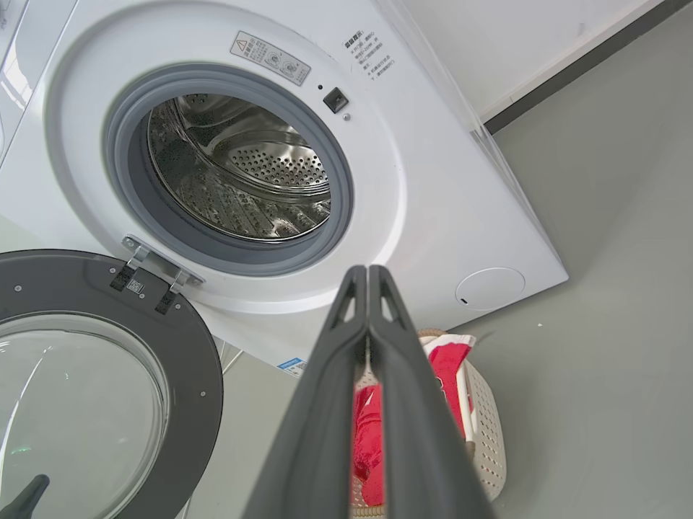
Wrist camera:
Q: Tell which is farther away: the spot at [166, 322] or the spot at [594, 151].
A: The spot at [594, 151].
Q: How far is the spot at [232, 260] located from the spot at [166, 322]?
A: 14.3 cm.
Q: Please give distance of the spot at [569, 337] from the spot at [217, 155].
A: 85.0 cm.
Q: I'm wondering how far the spot at [281, 319] is from the spot at [53, 272].
A: 35.2 cm.
Q: Give me the depth of the spot at [281, 319].
A: 68.7 cm.
Q: From this vantage point, how far off is the spot at [569, 337]?
A: 54.9 cm.
Q: Quick one: depth of the spot at [217, 155]?
A: 89.3 cm.
Q: I'd like the distance from the camera to the spot at [232, 260].
A: 62.4 cm.
